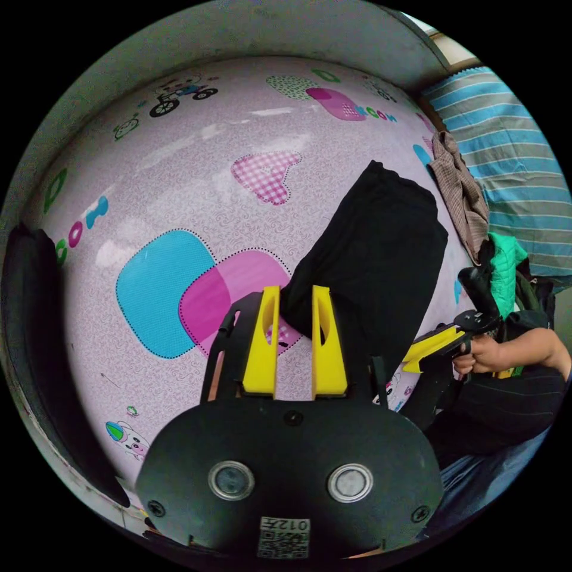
Pixel 241,216 has a depth from the camera of 16.6 centimeters.
Measured from the camera, pixel 205,178 is 15.2 centimeters away.
Looking at pixel 419,328 and pixel 315,260, the camera sits closer to pixel 315,260.
